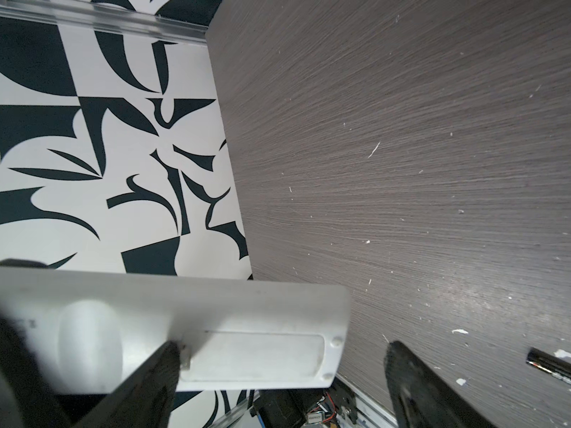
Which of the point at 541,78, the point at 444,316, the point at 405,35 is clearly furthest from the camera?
the point at 444,316

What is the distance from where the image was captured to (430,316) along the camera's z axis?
287 millimetres

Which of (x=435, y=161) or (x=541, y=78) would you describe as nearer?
(x=541, y=78)

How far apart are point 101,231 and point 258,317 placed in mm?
601

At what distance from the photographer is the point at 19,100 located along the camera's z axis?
46.0cm

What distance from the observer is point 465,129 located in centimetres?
22.1

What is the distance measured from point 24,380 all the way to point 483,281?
325mm

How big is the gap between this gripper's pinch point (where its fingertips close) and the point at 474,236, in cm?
23.4

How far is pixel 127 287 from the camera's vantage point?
0.091m

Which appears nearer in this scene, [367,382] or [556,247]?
[556,247]

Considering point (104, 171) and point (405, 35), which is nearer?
point (405, 35)

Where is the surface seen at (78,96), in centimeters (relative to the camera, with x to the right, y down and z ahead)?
(-44.1, -23.6, 50.9)

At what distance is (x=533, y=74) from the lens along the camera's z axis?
0.182 metres

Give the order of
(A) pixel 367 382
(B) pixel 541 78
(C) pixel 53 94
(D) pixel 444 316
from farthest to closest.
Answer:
(C) pixel 53 94 → (A) pixel 367 382 → (D) pixel 444 316 → (B) pixel 541 78

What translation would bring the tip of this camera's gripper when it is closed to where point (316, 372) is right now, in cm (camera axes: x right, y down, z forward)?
(1.5, 1.6, 1.3)

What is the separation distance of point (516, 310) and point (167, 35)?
797mm

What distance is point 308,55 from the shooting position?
351 millimetres

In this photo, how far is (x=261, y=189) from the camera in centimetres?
54.4

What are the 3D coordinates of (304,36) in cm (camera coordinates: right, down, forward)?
(2.7, -24.0, 34.8)

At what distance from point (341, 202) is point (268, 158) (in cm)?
19.8

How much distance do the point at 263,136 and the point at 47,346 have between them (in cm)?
45.0

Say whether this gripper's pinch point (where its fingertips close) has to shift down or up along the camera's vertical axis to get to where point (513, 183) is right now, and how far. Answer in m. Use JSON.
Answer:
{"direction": "up", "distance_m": 0.076}

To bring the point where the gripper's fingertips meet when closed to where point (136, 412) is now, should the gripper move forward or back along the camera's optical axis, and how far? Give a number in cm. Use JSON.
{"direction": "back", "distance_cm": 3.2}

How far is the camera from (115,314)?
8.7cm

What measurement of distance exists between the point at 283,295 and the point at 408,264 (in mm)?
247

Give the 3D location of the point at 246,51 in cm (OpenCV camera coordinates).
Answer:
(-7.7, -30.1, 47.5)

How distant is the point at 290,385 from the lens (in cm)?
10.8
